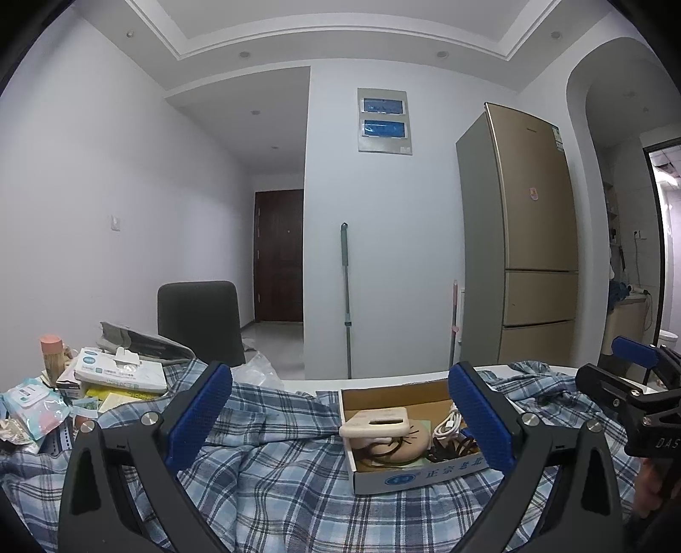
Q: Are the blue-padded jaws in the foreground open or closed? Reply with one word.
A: Open
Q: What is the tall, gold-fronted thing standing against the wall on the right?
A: It is a refrigerator with a gold-coloured front.
Q: What depth does the camera see the surface at (463, 383) at in m? Number only.
A: 0.09
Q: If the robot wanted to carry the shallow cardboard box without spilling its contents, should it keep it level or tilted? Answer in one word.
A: Level
Q: Tell me how far into the scene the surface at (246, 240) sits, measured from the camera. I need it in m. Number only.
A: 3.79
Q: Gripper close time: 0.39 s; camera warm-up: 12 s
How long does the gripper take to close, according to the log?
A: 0.39 s
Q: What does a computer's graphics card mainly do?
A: It processes and produces the images shown on the screen.
